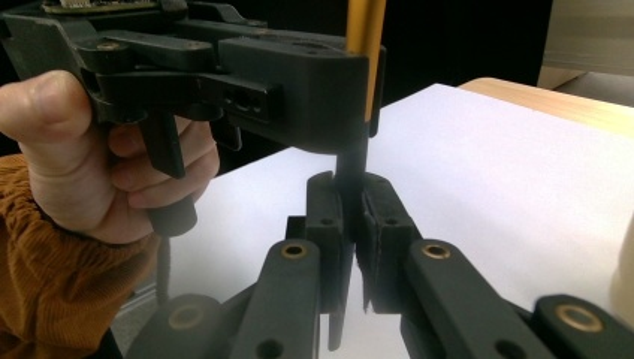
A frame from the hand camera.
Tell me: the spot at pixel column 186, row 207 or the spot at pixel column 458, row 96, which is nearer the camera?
the spot at pixel column 186, row 207

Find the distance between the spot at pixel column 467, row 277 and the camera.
about 6.0 cm

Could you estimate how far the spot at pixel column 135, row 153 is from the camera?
about 13.9 cm

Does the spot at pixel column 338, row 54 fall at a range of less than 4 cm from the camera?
no

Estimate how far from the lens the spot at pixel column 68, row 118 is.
about 10.2 cm

